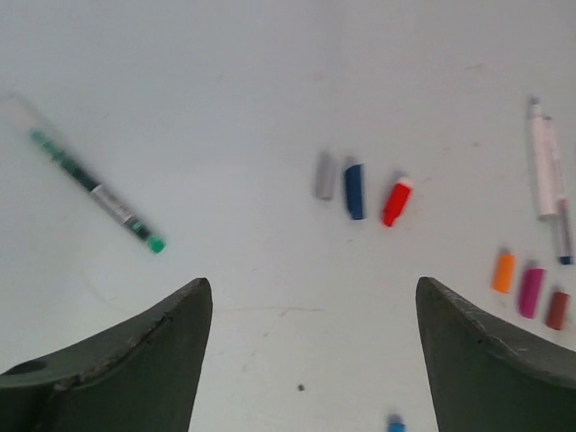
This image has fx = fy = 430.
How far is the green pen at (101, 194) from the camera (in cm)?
29.1
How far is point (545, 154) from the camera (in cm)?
36.4
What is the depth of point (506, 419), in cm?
8.0
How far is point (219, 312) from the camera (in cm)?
29.6
